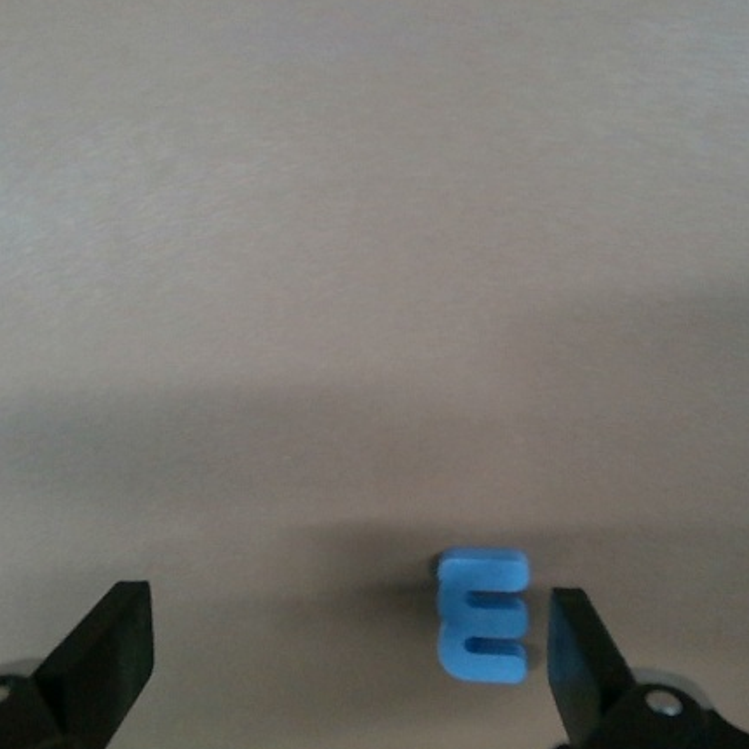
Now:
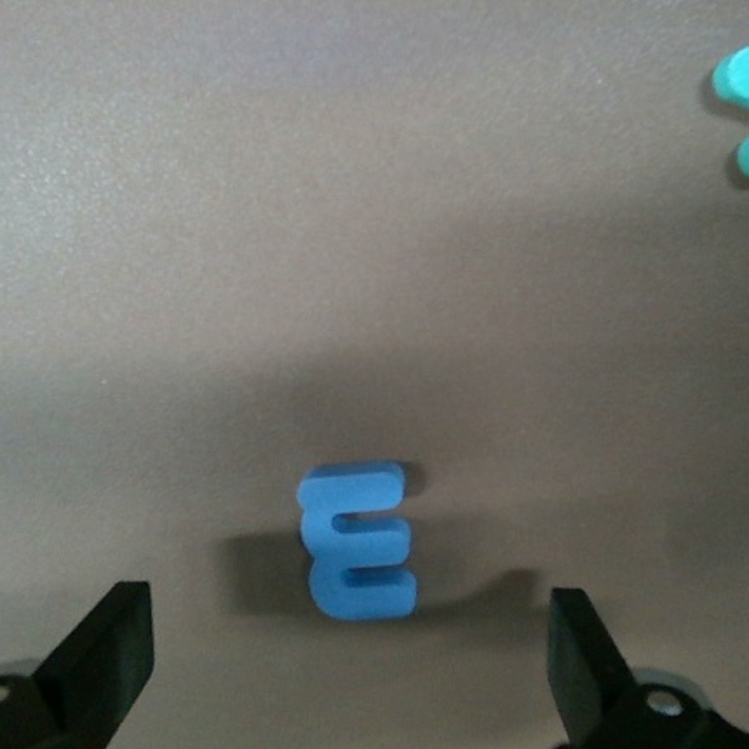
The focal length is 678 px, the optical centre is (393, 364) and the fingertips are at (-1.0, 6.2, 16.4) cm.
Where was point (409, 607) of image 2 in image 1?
[520, 676]
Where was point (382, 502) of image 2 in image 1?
[509, 585]
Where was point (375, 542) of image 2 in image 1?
[498, 617]
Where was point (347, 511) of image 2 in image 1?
[478, 589]
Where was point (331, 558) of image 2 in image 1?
[459, 625]
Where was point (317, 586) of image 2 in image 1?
[444, 648]
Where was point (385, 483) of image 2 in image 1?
[513, 570]
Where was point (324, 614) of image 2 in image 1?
[446, 672]
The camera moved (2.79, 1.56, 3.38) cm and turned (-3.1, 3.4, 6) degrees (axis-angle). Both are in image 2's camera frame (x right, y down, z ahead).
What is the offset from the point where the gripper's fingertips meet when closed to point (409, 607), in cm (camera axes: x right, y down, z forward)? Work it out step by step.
Same point in image 1: (520, 676)
Lens distortion: small
Without the rotation = (520, 676) rotated by (3.1, -3.4, -6) degrees = (505, 617)
Disparity in x = 505 - 409 = 96 px
Pixels from centre = 505 - 393 = 112 px
Depth = (focal length · move right - pixels from centre · move ahead) / disparity = (678 · 2.79 - 112 · 3.38) / 96 = (1891.62 - 378.56) / 96 = 1513.06 / 96 = 15.8 cm
Right of the camera = (x - centre x) · depth / focal length = (409 - 393) · 15.8 / 678 = 0.4 cm
Down from the camera = (y - centre y) · depth / focal length = (607 - 364) · 15.8 / 678 = 5.7 cm
From the fingertips = (right, down, depth) - fingertips = (0.4, 5.7, 15.8) - (-1.0, 6.2, 16.4) = (1.4, -0.5, -0.6) cm
Between the fingers? yes
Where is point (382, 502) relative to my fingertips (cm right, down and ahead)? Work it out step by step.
Same point in image 1: (509, 585)
Lens distortion: small
Without the rotation = (509, 585) rotated by (3.1, -3.4, -6) degrees = (487, 532)
Disparity in x = 487 - 382 = 105 px
Pixels from centre = 487 - 393 = 94 px
Depth = (focal length · move right - pixels from centre · move ahead) / disparity = (678 · 2.79 - 94 · 3.38) / 105 = (1891.62 - 317.72) / 105 = 1573.9 / 105 = 15.0 cm
Right of the camera = (x - centre x) · depth / focal length = (382 - 393) · 15.0 / 678 = -0.2 cm
Down from the camera = (y - centre y) · depth / focal length = (502 - 364) · 15.0 / 678 = 3.1 cm
From the fingertips = (right, down, depth) - fingertips = (-0.2, 3.1, 15.0) - (-1.0, 6.2, 16.4) = (0.8, -3.1, -1.4) cm
Between the fingers? no
